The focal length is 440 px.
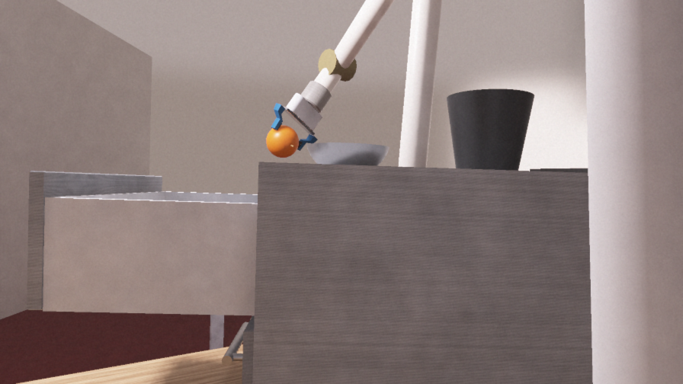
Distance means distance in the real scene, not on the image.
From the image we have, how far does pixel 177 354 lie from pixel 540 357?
269.0cm

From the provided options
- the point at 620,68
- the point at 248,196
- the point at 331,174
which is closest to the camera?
the point at 620,68

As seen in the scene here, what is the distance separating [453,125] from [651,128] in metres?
0.30

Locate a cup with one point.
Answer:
(489, 127)

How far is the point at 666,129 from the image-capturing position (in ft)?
0.57

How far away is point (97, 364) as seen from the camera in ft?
8.13

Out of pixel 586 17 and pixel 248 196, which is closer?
pixel 586 17

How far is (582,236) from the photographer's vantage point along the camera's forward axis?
37.0 centimetres

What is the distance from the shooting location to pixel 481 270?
36.8cm

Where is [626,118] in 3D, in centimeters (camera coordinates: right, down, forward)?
(11.8, -3.1, 18.3)

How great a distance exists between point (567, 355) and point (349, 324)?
0.19 meters

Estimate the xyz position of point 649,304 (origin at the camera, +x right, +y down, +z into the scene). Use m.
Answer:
(0.125, 0.045, 0.178)

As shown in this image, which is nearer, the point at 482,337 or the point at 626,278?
the point at 626,278

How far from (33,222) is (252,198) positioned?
29.2cm

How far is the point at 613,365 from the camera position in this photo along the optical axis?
7.54 inches

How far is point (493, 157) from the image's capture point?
17.37 inches

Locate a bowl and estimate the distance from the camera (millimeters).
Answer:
[347,153], 519 millimeters

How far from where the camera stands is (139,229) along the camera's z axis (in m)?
0.38

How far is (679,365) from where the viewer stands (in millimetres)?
174
